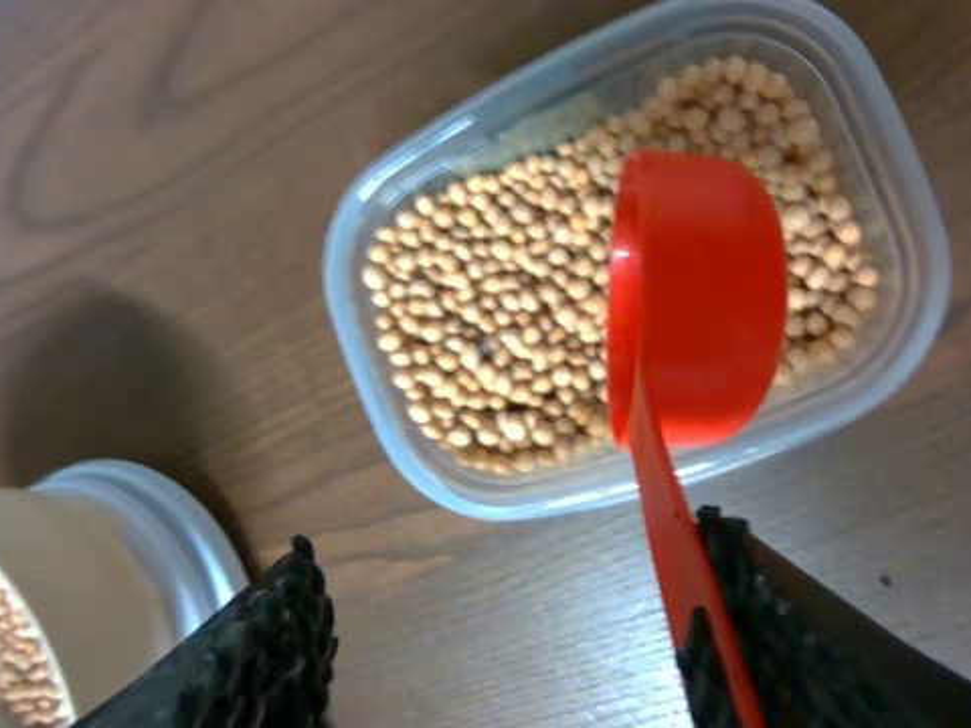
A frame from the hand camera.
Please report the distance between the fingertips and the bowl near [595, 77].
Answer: About 14.6 cm
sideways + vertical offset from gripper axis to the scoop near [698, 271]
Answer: 4.1 cm right, 3.2 cm up
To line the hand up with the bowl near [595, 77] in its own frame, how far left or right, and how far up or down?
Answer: 2.8 cm right, 6.7 cm up
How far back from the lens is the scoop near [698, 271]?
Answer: About 13.3 cm
